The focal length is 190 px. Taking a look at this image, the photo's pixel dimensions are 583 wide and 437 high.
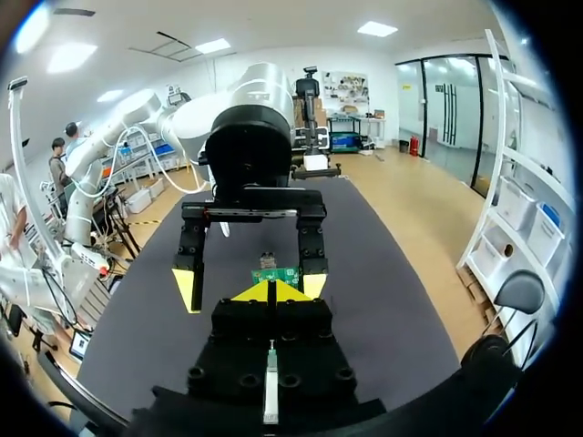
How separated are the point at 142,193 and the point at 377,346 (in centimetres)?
345.6

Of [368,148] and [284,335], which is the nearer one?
[284,335]

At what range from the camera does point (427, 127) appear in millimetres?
2847

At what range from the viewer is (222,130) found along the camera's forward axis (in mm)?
124

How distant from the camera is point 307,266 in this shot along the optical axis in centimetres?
14.6

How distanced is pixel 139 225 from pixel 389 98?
536.4cm

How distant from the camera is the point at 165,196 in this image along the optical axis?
113.63 inches

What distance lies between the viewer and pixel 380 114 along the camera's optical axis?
3.47 metres

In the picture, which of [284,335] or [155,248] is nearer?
[284,335]

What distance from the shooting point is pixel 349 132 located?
3604 mm

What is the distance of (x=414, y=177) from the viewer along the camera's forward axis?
2358mm

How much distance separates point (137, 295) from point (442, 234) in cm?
206.7

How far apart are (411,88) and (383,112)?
950 millimetres

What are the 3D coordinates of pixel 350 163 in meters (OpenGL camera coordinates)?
(1.204, 0.835, -3.052)

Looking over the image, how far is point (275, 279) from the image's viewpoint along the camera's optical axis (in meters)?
0.18

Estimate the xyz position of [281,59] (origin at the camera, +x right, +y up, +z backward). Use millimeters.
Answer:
(49, 3065, -2958)

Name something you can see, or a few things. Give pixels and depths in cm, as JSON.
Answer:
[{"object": "board", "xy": [274, 272], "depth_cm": 18.1}]

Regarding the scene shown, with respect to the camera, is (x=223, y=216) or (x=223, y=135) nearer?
(x=223, y=135)
